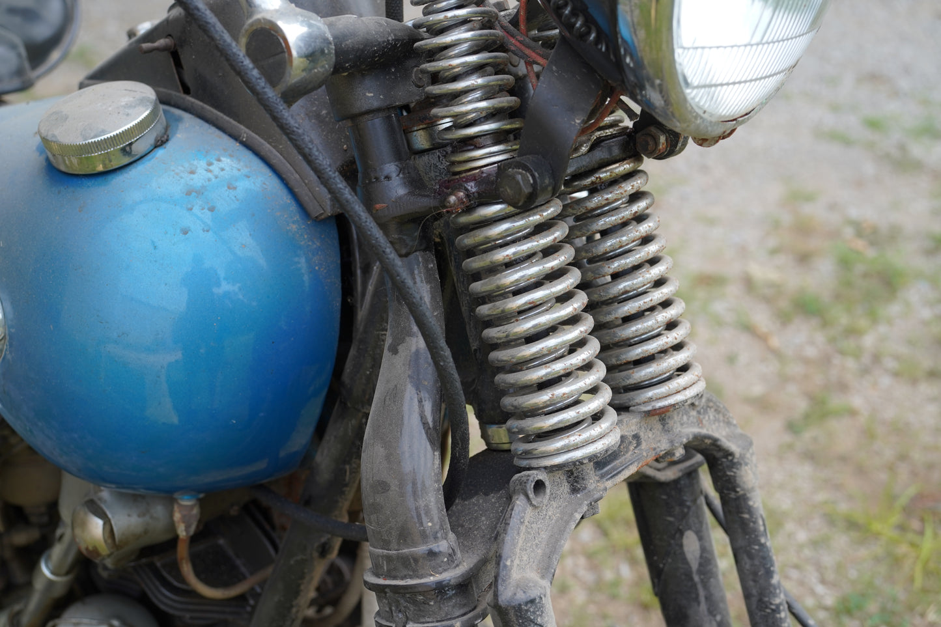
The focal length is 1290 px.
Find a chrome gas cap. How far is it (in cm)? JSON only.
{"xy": [103, 127], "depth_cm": 68.9}
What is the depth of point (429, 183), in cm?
65.7
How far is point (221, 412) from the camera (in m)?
0.706
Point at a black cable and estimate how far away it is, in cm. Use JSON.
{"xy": [310, 516], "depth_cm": 76.0}
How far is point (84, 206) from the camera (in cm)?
68.9
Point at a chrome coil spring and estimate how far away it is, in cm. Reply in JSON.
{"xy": [537, 334], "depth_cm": 65.1}
